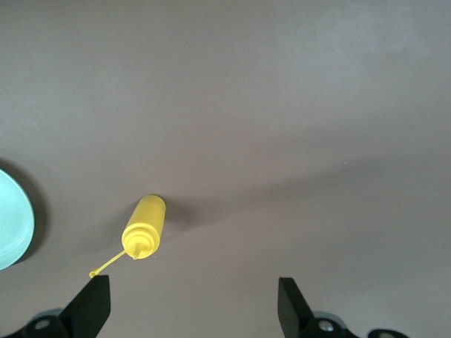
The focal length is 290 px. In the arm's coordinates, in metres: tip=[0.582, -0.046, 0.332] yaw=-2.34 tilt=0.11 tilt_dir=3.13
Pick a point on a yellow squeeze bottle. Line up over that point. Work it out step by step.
Yellow squeeze bottle: pixel (143, 230)
Going straight down, the gripper lands at: (192, 176)
Offset right in the picture ≈ -0.063 m
Offset up in the picture ≈ -0.041 m
Picture right, in the arm's axes = (cos(yaw), sin(yaw)) = (cos(-2.34), sin(-2.34)) = (-0.696, -0.718)
Picture up, in the arm's axes = (-sin(yaw), cos(yaw)) = (0.718, -0.696)
Move = offset right · picture right + offset up · picture up = -0.063 · (-0.696, -0.718) + (-0.041) · (0.718, -0.696) = (0.014, 0.074) m
Goal = tip + move = (0.582, -0.046) + (0.014, 0.074) = (0.596, 0.028) m
Distance to move = √(0.014² + 0.074²) = 0.075 m
Lined up already (within 0.02 m)? 0.075 ≥ 0.02, so no
